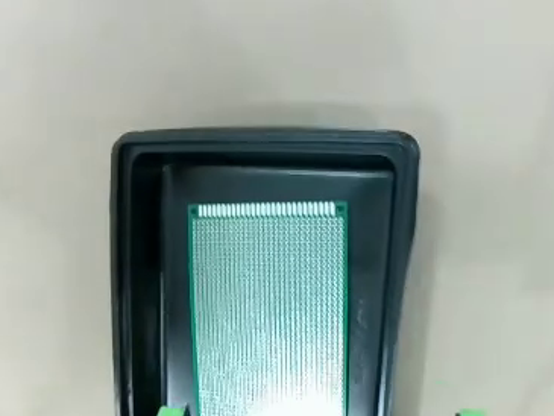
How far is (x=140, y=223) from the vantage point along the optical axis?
256 mm

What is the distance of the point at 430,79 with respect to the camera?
23.1cm

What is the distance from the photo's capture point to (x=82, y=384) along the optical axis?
29.2 centimetres

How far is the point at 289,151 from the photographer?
8.81 inches

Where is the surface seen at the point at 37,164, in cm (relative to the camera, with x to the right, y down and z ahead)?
(-14.3, -2.9, 30.3)

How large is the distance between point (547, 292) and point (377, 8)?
0.149 m

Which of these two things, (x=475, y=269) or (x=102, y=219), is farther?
(x=102, y=219)

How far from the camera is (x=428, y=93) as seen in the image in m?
0.231

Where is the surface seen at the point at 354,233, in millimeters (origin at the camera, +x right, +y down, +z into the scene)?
(34, 11, 239)

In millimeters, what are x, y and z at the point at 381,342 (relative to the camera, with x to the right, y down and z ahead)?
(43, 55, 215)

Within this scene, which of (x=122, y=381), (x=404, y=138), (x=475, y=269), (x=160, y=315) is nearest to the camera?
(x=404, y=138)

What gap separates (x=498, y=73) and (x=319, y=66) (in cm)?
8.1

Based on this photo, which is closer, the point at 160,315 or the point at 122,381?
the point at 122,381

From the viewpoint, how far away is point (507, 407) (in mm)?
218

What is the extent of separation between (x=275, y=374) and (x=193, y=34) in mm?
175

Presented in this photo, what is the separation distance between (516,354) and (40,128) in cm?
28.4

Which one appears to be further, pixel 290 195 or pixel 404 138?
pixel 290 195

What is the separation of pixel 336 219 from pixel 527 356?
10.6 cm

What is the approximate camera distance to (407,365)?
0.234 metres

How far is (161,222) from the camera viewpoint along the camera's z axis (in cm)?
26.9

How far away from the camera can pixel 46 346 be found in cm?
30.1

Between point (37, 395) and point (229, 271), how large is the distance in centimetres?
16.2

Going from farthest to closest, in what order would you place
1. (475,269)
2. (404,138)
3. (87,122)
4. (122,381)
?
(87,122) > (122,381) > (475,269) > (404,138)
